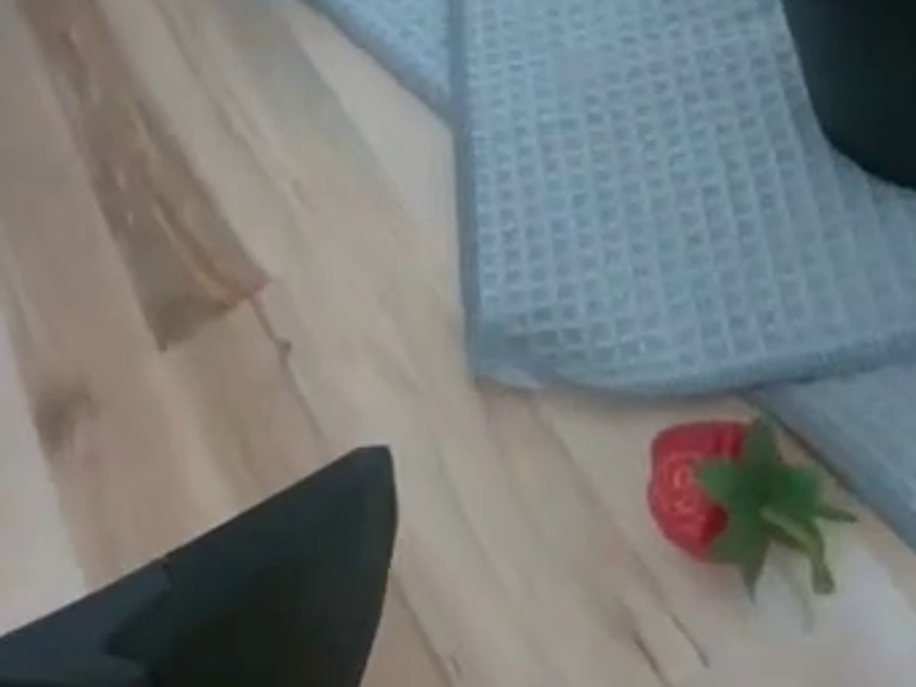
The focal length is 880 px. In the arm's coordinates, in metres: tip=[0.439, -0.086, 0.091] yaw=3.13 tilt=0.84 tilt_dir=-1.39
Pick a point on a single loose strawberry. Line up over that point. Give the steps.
Single loose strawberry: pixel (726, 491)
Spot straight below the gripper: (723, 604)
Offset right in the picture ≈ 0.004 m
Offset up in the picture ≈ 0.018 m
Picture right, in the arm's axes = (cos(yaw), sin(yaw)) = (cos(3.13), sin(3.13)) = (-1.000, 0.012)
Picture up, in the arm's axes = (-sin(yaw), cos(yaw)) = (-0.012, -1.000)
Move = offset right × picture right + offset up × picture up = 0.004 × (-1.000, 0.012) + 0.018 × (-0.012, -1.000) = (-0.004, -0.018) m
New position = tip + move = (0.439, -0.086) + (-0.004, -0.018) = (0.435, -0.104) m
Distance to move = √((-0.004)² + (-0.018)²) = 0.018 m
Lined up to begin with (within 0.02 m)? 0.018 < 0.02, so yes
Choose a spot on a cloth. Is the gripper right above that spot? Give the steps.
Cloth: pixel (798, 187)
Spot straight below the gripper: (723, 604)
Offset right in the picture ≈ 0.028 m
Offset up in the picture ≈ 0.106 m
Picture right, in the arm's axes = (cos(yaw), sin(yaw)) = (cos(3.13), sin(3.13)) = (-1.000, 0.012)
Picture up, in the arm's axes = (-sin(yaw), cos(yaw)) = (-0.012, -1.000)
Move = offset right × picture right + offset up × picture up = 0.028 × (-1.000, 0.012) + 0.106 × (-0.012, -1.000) = (-0.029, -0.106) m
New position = tip + move = (0.439, -0.086) + (-0.029, -0.106) = (0.410, -0.192) m
Distance to move = √((-0.029)² + (-0.106)²) = 0.110 m
Lined up (within 0.02 m)? 0.110 ≥ 0.02, so no
